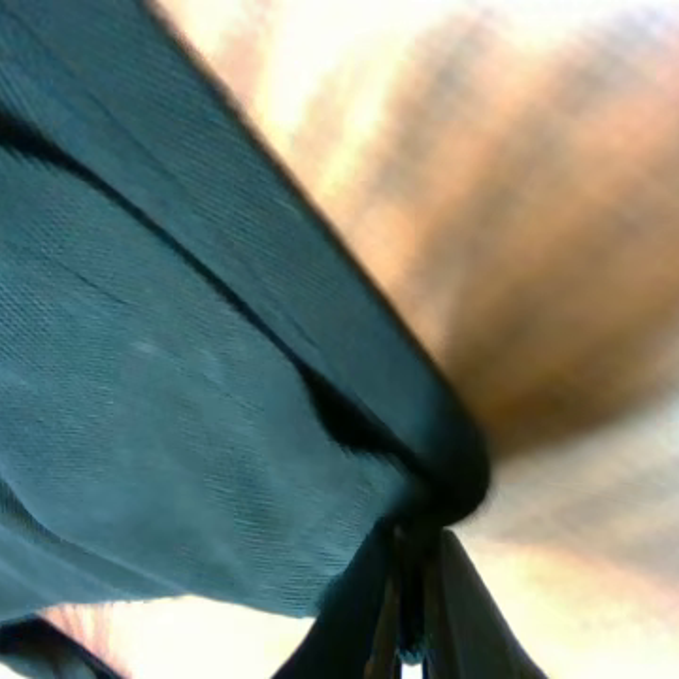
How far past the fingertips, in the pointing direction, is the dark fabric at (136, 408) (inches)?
Close to 0.7 inches.

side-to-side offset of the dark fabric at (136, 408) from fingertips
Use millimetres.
Around 47 millimetres to the left.

